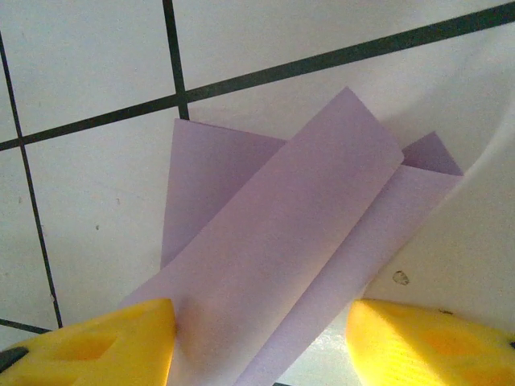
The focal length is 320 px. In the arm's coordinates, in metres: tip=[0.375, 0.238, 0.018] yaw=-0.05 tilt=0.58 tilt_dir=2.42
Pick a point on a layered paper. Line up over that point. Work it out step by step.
Layered paper: pixel (282, 241)
Going straight down, the gripper lands at: (264, 313)
Offset right in the picture ≈ 0.010 m
Offset up in the picture ≈ 0.026 m
Picture right, in the arm's axes = (cos(yaw), sin(yaw)) = (cos(-0.05), sin(-0.05)) = (0.999, -0.050)
Picture up, in the arm's axes = (-sin(yaw), cos(yaw)) = (0.050, 0.999)
Move = offset right × picture right + offset up × picture up = 0.010 × (0.999, -0.050) + 0.026 × (0.050, 0.999) = (0.011, 0.025) m
New position = tip + move = (0.375, 0.238) + (0.011, 0.025) = (0.386, 0.263) m
Length of the move = √(0.011² + 0.025²) = 0.027 m
Lined up to begin with (within 0.02 m)? 0.027 ≥ 0.02, so no
